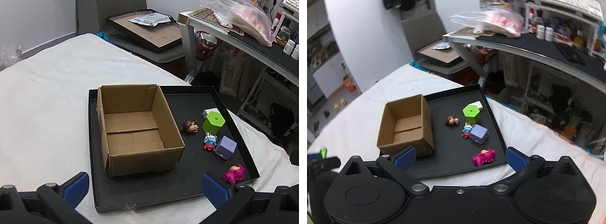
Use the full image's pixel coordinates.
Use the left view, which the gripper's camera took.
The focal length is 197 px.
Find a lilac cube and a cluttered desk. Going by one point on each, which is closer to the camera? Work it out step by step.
Lilac cube: pixel (226, 149), depth ≈ 46.2 cm
Cluttered desk: pixel (280, 47), depth ≈ 57.3 cm
Comparison: 46.2 < 57.3
Answer: lilac cube
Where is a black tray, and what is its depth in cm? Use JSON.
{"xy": [138, 195], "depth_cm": 39.8}
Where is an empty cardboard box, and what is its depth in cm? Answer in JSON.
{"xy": [134, 127], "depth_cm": 50.1}
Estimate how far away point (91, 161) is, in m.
0.41
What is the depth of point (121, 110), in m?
0.51
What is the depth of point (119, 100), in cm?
48.6
